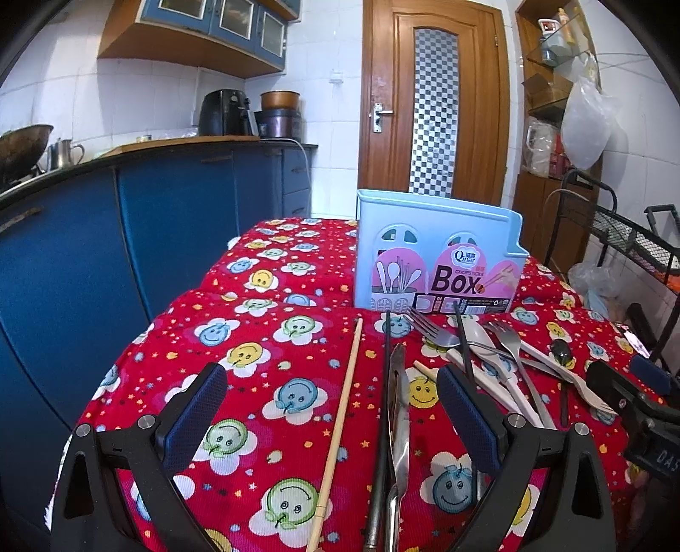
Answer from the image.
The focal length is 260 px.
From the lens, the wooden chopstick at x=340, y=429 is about 0.137 meters away.
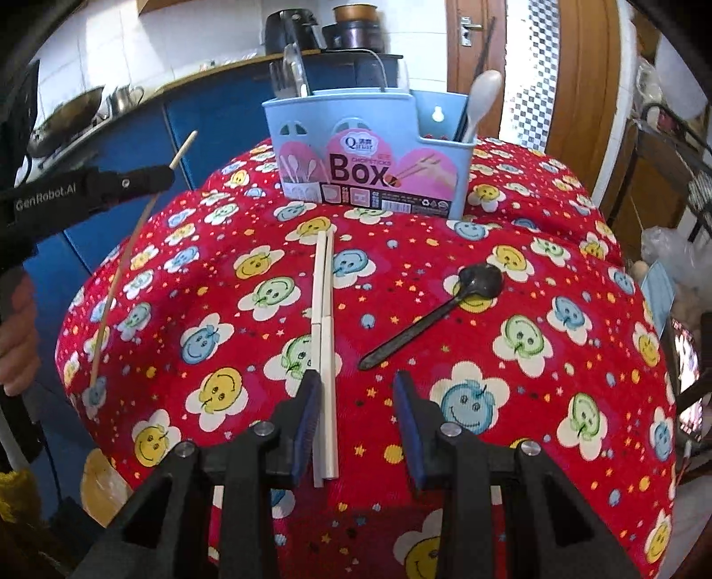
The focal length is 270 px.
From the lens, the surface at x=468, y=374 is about 0.128 meters away.
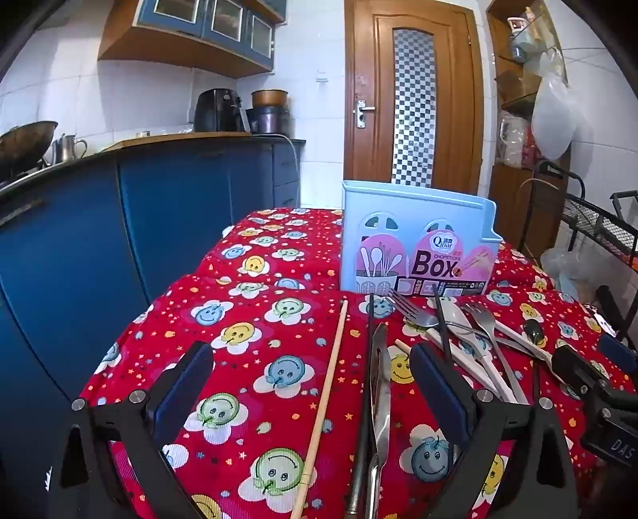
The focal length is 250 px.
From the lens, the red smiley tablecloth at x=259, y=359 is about 0.173 meters away.
